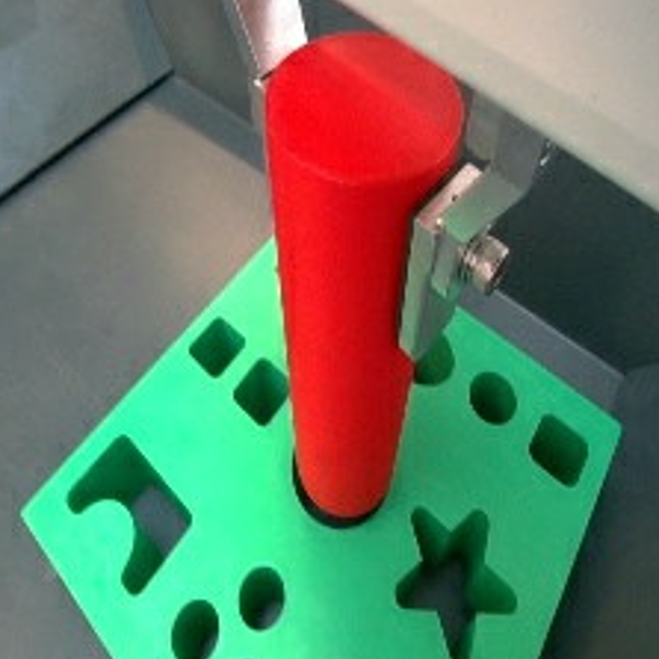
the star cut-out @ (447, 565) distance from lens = 0.263 meters
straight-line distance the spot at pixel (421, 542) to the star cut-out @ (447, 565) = 0.027 meters
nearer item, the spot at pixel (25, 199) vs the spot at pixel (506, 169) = The spot at pixel (506, 169)
